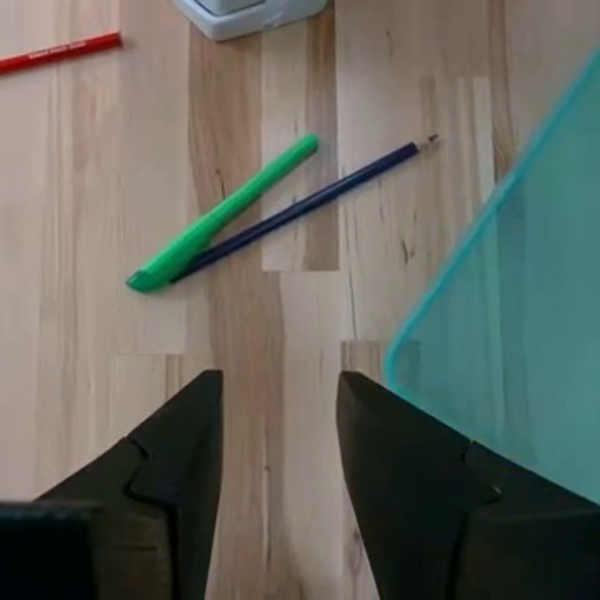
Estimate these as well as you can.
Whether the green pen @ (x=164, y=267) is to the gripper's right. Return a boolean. false
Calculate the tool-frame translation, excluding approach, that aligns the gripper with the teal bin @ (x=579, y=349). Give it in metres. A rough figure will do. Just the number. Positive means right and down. (+0.17, +0.07)
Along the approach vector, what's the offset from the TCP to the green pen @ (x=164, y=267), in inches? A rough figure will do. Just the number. 8
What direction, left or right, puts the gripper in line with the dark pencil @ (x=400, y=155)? right
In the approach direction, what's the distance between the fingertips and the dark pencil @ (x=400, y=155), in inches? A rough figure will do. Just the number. 9
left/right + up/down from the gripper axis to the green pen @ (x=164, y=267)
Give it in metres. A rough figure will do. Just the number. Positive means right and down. (-0.05, +0.03)
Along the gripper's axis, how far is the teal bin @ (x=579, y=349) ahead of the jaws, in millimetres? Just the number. 170
